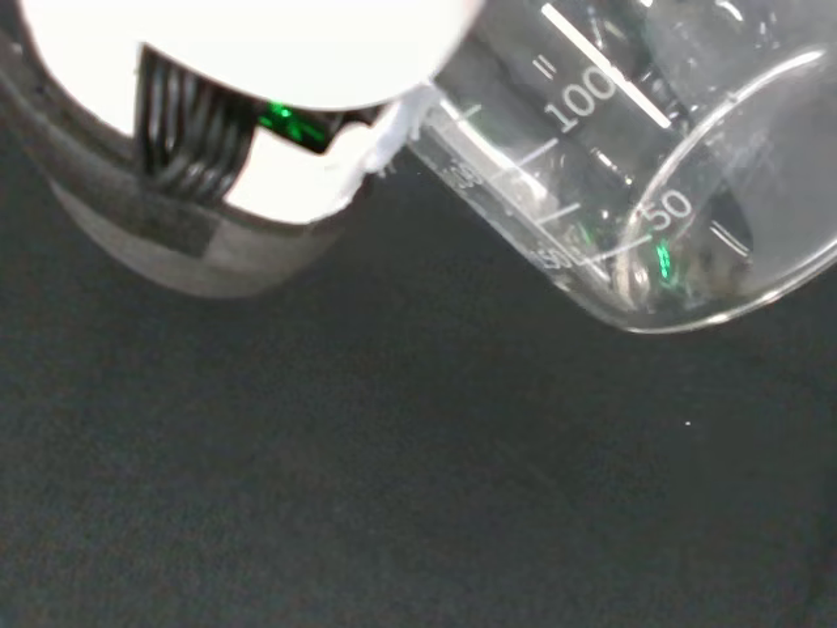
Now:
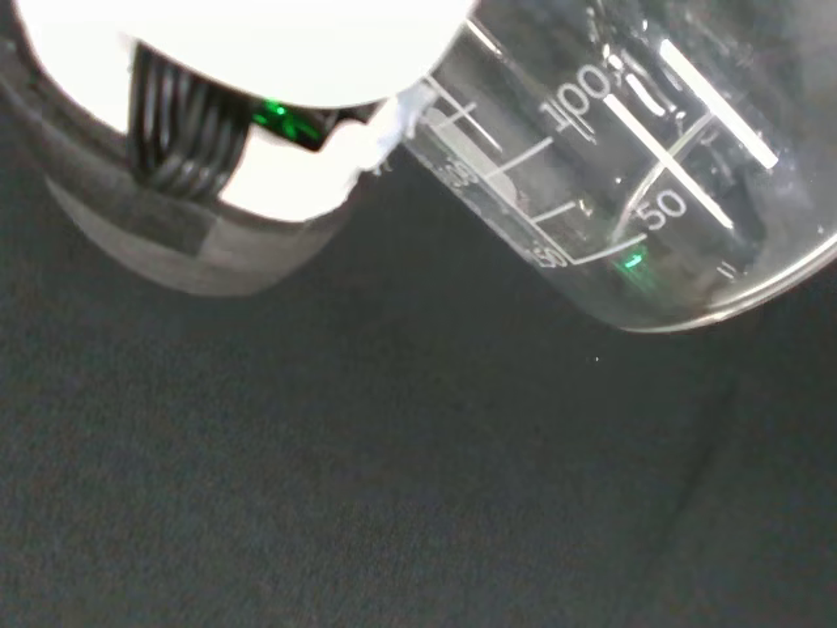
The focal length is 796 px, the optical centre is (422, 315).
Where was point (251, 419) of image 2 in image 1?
[308, 505]
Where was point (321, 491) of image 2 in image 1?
[387, 585]
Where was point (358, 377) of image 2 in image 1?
[421, 456]
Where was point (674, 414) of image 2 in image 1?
[804, 490]
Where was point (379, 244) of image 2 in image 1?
[434, 312]
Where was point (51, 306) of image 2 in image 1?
[108, 395]
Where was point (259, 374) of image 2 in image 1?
[315, 456]
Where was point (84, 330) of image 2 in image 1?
[139, 417]
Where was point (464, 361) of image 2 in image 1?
[539, 435]
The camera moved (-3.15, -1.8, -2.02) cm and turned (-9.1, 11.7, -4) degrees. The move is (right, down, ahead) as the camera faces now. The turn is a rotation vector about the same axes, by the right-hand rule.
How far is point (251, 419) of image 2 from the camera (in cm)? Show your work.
Match in image 1: (308, 505)
Lens distortion: small
With the camera's turn undone = (308, 505) rotated by (9.1, -11.7, 4) degrees = (130, 367)
Shift in x = 130 - 251 = -121 px
Pixels from centre = 130 - 422 = -292 px
Depth = (focal length * move right - pixels from centre * move ahead) / shift = (796 * (-3.15) - (-292) * (-2.02)) / (-121) = (-2507.4 - 589.84) / (-121) = -3097.24 / (-121) = 25.6 cm
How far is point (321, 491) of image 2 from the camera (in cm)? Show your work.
Match in image 1: (387, 585)
Lens distortion: small
With the camera's turn undone = (387, 585) rotated by (9.1, -11.7, 4) degrees = (210, 447)
Shift in x = 210 - 321 = -111 px
Pixels from centre = 210 - 422 = -212 px
Depth = (focal length * move right - pixels from centre * move ahead) / shift = (796 * (-3.15) - (-212) * (-2.02)) / (-111) = (-2507.4 - 428.24) / (-111) = -2935.64 / (-111) = 26.4 cm
